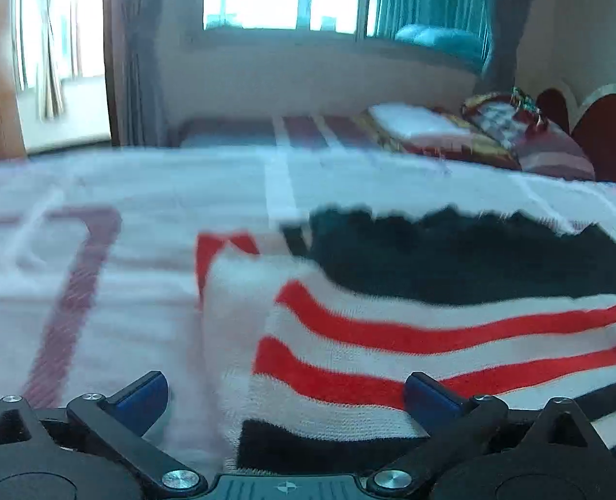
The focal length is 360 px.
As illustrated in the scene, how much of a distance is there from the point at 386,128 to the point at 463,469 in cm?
147.8

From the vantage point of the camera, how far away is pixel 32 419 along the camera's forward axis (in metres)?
0.064

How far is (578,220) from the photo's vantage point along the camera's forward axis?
395 millimetres

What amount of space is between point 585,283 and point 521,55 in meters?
2.074

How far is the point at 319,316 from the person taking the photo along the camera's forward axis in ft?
0.644

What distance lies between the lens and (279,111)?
5.718ft

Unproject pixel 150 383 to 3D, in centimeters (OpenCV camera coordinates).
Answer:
(-5.7, 4.8, 11.6)

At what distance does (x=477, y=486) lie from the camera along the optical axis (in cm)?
5.3

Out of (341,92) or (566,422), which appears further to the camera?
(341,92)

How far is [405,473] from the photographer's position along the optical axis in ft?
0.203

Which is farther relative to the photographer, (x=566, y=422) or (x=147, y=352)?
(x=147, y=352)

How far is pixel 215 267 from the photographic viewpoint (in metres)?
0.214

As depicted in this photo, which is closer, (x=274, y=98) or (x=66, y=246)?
(x=66, y=246)

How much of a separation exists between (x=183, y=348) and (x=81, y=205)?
0.720ft

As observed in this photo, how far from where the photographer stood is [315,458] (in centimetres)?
12.6

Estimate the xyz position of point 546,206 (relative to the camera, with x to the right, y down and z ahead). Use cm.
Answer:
(32.7, -6.7, 41.3)

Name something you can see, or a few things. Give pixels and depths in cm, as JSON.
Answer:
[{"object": "large black panel", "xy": [456, 264], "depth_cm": 26.1}]

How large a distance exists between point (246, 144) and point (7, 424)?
1407mm
